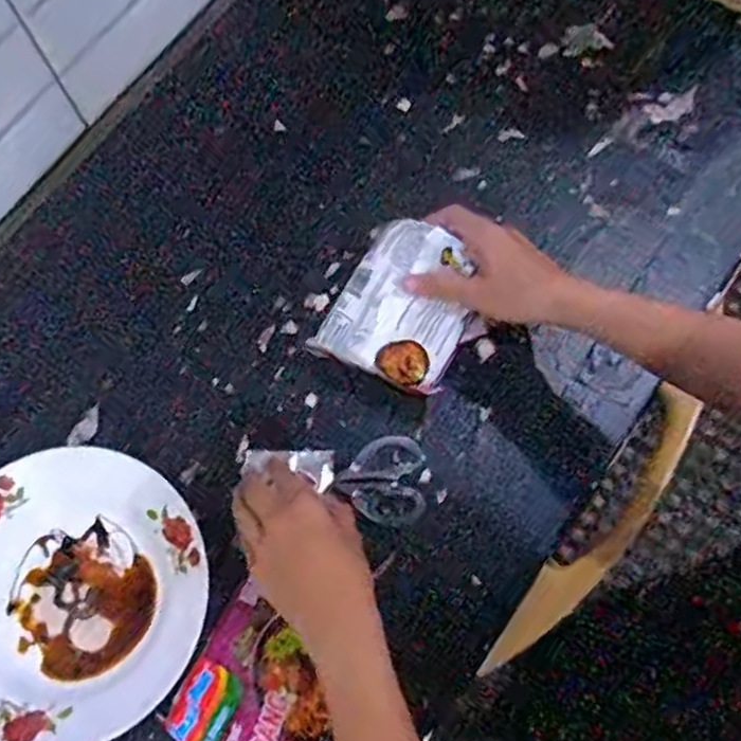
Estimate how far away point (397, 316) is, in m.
0.529
